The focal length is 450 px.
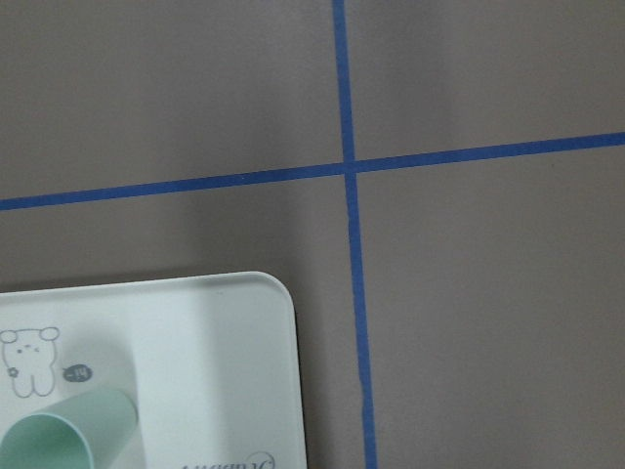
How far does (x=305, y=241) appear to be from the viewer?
39.3 cm

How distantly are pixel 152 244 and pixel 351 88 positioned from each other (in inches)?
8.83

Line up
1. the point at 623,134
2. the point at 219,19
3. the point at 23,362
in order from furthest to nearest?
the point at 23,362 → the point at 219,19 → the point at 623,134

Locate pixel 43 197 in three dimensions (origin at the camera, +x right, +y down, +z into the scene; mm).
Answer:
(-252, -33, 420)

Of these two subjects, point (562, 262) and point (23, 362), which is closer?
point (562, 262)

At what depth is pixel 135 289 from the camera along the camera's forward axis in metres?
0.408

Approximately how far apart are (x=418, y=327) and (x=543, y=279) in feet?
0.358

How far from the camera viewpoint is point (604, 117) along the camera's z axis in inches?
14.18

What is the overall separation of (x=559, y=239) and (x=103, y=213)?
1.306ft

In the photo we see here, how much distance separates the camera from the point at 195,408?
1.332 ft

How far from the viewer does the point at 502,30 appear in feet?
1.206

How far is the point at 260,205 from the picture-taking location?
39.7 cm

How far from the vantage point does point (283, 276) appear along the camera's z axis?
15.60 inches

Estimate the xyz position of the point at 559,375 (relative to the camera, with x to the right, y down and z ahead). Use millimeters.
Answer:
(204, 118, 372)

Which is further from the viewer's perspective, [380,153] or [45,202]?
[45,202]

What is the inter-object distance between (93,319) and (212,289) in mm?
118

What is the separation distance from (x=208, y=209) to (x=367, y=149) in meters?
0.150

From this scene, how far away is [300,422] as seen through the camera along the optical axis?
394 millimetres

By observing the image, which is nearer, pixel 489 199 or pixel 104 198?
pixel 489 199

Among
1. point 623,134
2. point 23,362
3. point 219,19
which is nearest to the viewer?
point 623,134

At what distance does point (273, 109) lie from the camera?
1.288 feet

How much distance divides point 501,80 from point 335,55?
13.9cm

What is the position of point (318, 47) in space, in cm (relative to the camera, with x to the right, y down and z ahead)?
(0.5, -15.9, 38.6)
